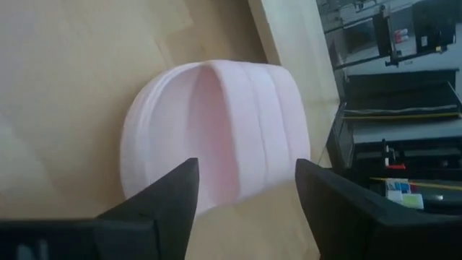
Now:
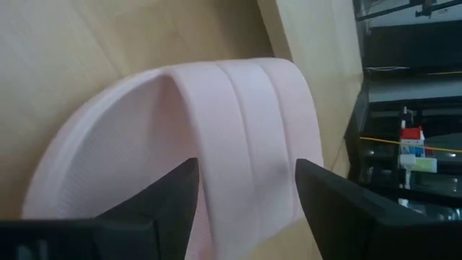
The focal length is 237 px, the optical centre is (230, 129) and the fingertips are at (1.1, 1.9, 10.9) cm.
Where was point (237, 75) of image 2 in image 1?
[253, 73]
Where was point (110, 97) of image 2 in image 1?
[168, 75]
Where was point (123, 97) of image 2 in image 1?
[176, 76]
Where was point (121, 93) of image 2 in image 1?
[175, 74]
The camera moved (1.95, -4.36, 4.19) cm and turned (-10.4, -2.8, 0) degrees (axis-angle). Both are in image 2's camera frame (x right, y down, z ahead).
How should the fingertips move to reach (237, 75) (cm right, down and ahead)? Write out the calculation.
Same point in image 1: (253, 73)
Lens distortion: small
With the camera's turn undone = (253, 73) rotated by (10.4, 2.8, 0) degrees = (267, 24)
Shift in y = 24 - 75 = -51 px
Pixels from centre = 24 - 129 = -105 px
Depth = (focal length * move down - pixels from centre * move ahead) / shift = (237 * (-4.36) - (-105) * 4.19) / (-51) = (-1033.32 - (-439.95)) / (-51) = -593.37 / (-51) = 11.6 cm
Right of the camera = (x - centre x) * depth / focal length = (237 - 230) * 11.6 / 237 = 0.3 cm
Down from the camera = (y - centre y) * depth / focal length = (75 - 129) * 11.6 / 237 = -2.6 cm
From the fingertips = (right, down, depth) - fingertips = (0.3, -2.6, 11.6) - (1.1, 1.9, 10.9) = (-0.8, -4.5, 0.7) cm
Would closing now pinch that exact spot? no
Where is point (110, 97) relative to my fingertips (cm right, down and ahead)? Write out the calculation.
Same point in image 1: (168, 75)
Lens distortion: small
With the camera's turn undone = (168, 75) rotated by (10.4, 2.8, 0) degrees = (177, 28)
Shift in y = 28 - 97 = -69 px
Pixels from centre = 28 - 129 = -101 px
Depth = (focal length * move down - pixels from centre * move ahead) / shift = (237 * (-4.36) - (-101) * 4.19) / (-69) = (-1033.32 - (-423.19)) / (-69) = -610.13 / (-69) = 8.8 cm
Right of the camera = (x - centre x) * depth / focal length = (110 - 230) * 8.8 / 237 = -4.5 cm
Down from the camera = (y - centre y) * depth / focal length = (97 - 129) * 8.8 / 237 = -1.2 cm
From the fingertips = (right, down, depth) - fingertips = (-4.5, -1.2, 8.8) - (1.1, 1.9, 10.9) = (-5.6, -3.1, -2.1) cm
Would closing now pinch that exact spot? no
